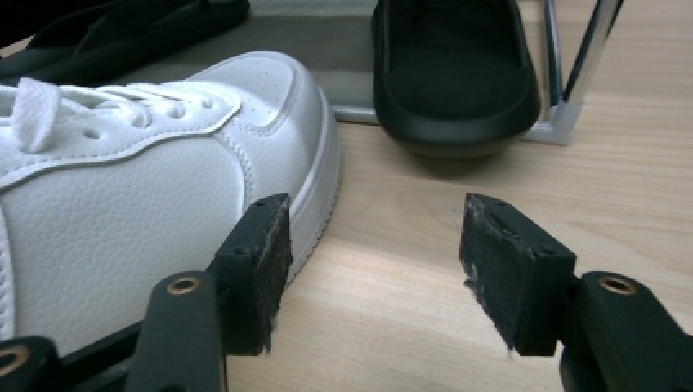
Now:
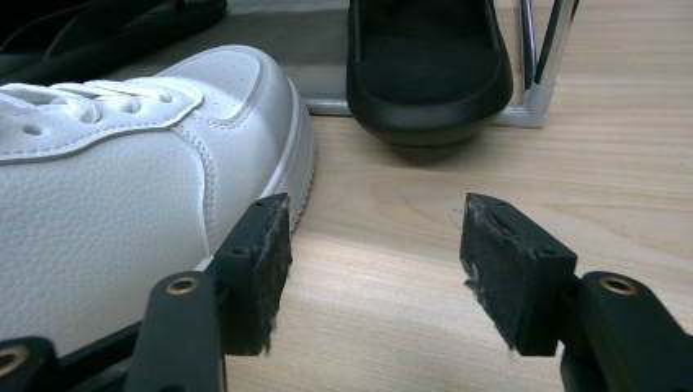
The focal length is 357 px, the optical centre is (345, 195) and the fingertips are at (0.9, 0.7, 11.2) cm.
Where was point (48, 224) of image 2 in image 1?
[107, 227]
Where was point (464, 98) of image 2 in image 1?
[493, 115]
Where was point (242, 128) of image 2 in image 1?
[278, 135]
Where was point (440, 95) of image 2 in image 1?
[469, 110]
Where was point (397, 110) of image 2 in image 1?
[426, 123]
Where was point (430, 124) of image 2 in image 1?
[458, 139]
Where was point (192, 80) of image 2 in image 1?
[228, 86]
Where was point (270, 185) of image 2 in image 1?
[302, 192]
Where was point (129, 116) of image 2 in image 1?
[176, 122]
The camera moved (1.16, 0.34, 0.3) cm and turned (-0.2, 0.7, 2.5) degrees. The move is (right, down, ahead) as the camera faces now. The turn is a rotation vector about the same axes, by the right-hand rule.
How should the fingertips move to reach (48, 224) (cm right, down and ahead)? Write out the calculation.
In image 1: (107, 227)
Lens distortion: small
Without the rotation = (107, 227) rotated by (0.2, -0.7, -2.5) degrees = (102, 237)
Shift in x = 102 - 48 = 54 px
Pixels from centre = 102 - 345 = -243 px
Depth = (focal length * move right - pixels from centre * move ahead) / shift = (357 * 1.16 - (-243) * 0.3) / 54 = (414.12 - (-72.9)) / 54 = 487.02 / 54 = 9.0 cm
Right of the camera = (x - centre x) * depth / focal length = (48 - 345) * 9.0 / 357 = -7.5 cm
Down from the camera = (y - centre y) * depth / focal length = (224 - 195) * 9.0 / 357 = 0.7 cm
Offset = (right, down, depth) - fingertips = (-7.5, 0.7, 9.0) - (0.9, 0.7, 11.2) = (-8.4, 0.0, -2.2) cm
If I closed now, would that point be between the fingertips? no
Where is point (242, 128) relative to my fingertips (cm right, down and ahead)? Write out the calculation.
In image 1: (278, 135)
Lens distortion: small
Without the rotation = (278, 135) rotated by (0.2, -0.7, -2.5) degrees = (271, 137)
Shift in x = 271 - 242 = 29 px
Pixels from centre = 271 - 345 = -74 px
Depth = (focal length * move right - pixels from centre * move ahead) / shift = (357 * 1.16 - (-74) * 0.3) / 29 = (414.12 - (-22.2)) / 29 = 436.32 / 29 = 15.0 cm
Right of the camera = (x - centre x) * depth / focal length = (242 - 345) * 15.0 / 357 = -4.3 cm
Down from the camera = (y - centre y) * depth / focal length = (128 - 195) * 15.0 / 357 = -2.8 cm
Offset = (right, down, depth) - fingertips = (-4.3, -2.8, 15.0) - (0.9, 0.7, 11.2) = (-5.2, -3.5, 3.8) cm
If I closed now, would that point be between the fingertips? no
